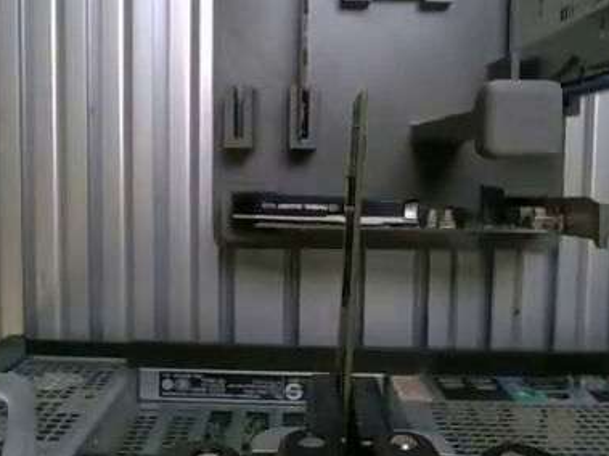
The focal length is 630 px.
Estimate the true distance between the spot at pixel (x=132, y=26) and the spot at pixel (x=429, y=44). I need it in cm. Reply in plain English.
roughly 17.4 cm
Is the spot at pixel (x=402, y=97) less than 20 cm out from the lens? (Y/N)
N
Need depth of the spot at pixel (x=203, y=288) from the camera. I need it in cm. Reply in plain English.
Somewhere near 38.4 cm.
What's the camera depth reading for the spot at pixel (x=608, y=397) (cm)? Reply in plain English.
About 34.9 cm.
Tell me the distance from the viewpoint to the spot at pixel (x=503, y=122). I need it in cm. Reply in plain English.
I'd estimate 23.4 cm.
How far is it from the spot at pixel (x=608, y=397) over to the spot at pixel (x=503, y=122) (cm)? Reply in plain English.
I get 19.7 cm.
